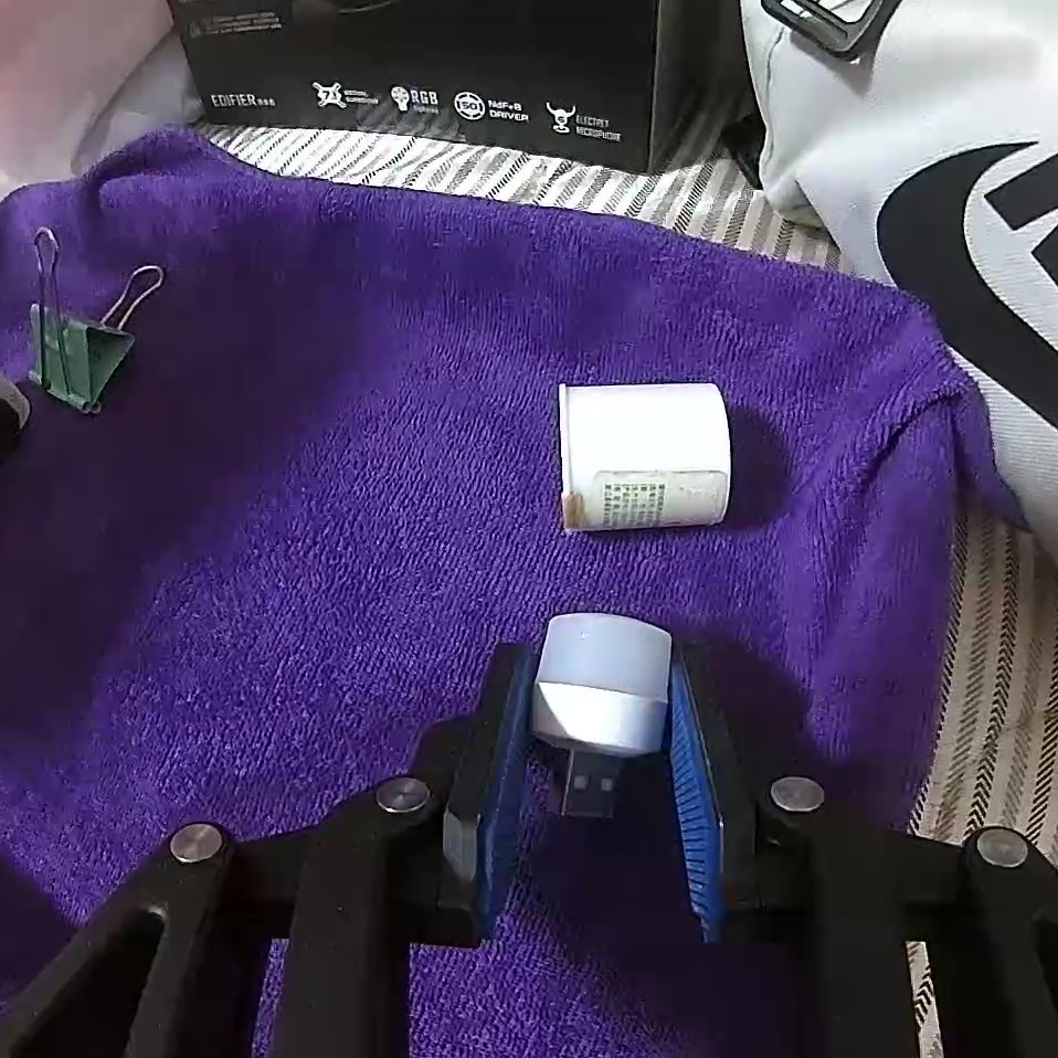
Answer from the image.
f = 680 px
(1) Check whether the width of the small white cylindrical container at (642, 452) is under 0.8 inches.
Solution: No.
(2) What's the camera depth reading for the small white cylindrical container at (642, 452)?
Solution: 4.8 inches.
